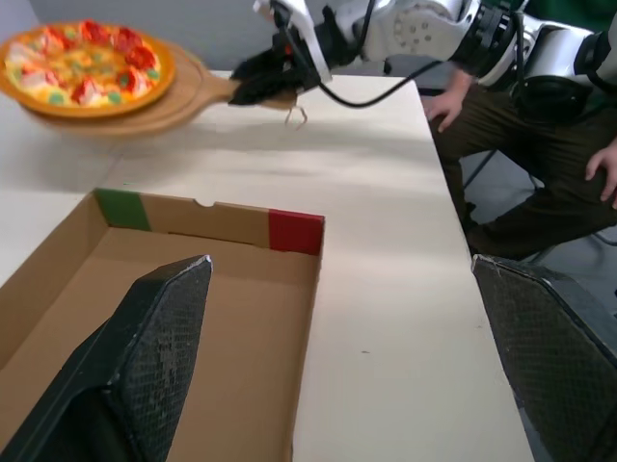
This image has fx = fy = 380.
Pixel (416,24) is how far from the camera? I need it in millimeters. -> Maybe 351 mm.
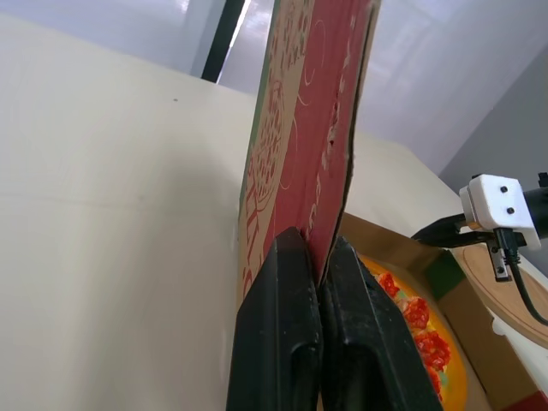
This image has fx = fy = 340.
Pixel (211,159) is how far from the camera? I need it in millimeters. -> Maybe 428 mm.
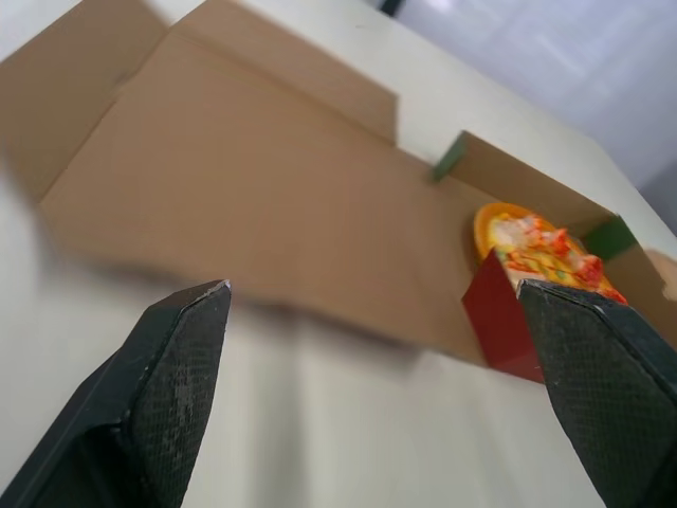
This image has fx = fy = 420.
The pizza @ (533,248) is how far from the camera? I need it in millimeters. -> Maybe 359 mm.
